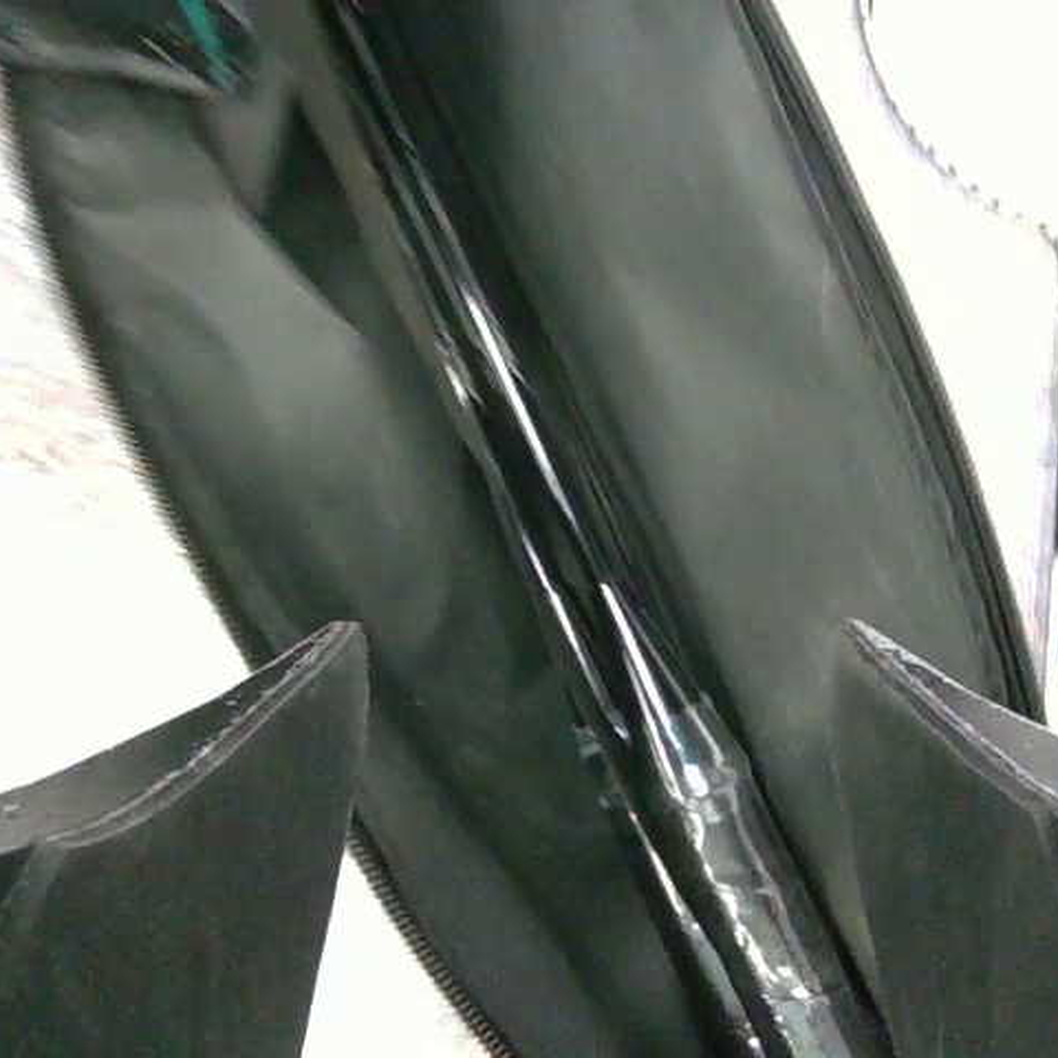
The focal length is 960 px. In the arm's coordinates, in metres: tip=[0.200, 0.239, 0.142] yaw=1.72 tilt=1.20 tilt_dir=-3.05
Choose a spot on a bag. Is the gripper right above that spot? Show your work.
Bag: pixel (380, 342)
Going straight down, the gripper lands at: (530, 731)
Offset right in the image ≈ -0.042 m
Offset up in the image ≈ 0.076 m
Image right, in the arm's axes = (cos(yaw), sin(yaw)) = (cos(1.72), sin(1.72)) = (-0.149, 0.989)
Image up, in the arm's axes = (-sin(yaw), cos(yaw)) = (-0.989, -0.149)
Move = offset right * image right + offset up * image up = -0.042 * (-0.149, 0.989) + 0.076 * (-0.989, -0.149) = (-0.069, -0.053) m
Target = tip + move = (0.200, 0.239) + (-0.069, -0.053) = (0.131, 0.186) m
Length of the move = sqrt((-0.069)^2 + (-0.053)^2) = 0.087 m
Lined up (within 0.02 m)? 0.087 >= 0.02, so no
